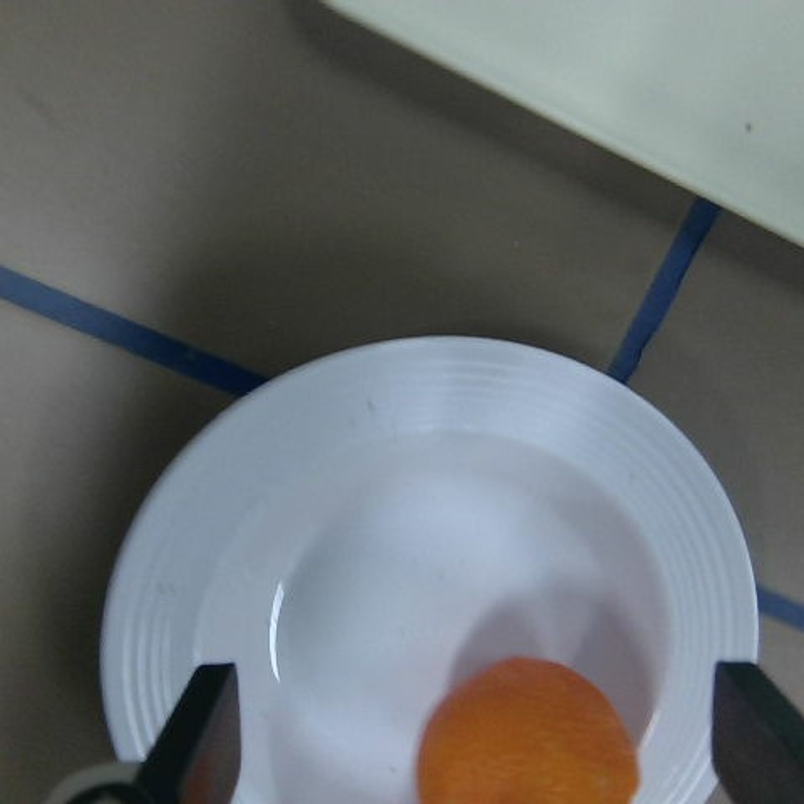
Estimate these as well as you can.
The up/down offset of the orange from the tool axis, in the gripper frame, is 0.05 m down.
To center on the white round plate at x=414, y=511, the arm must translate left.
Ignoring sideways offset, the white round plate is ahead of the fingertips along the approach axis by 0.11 m.
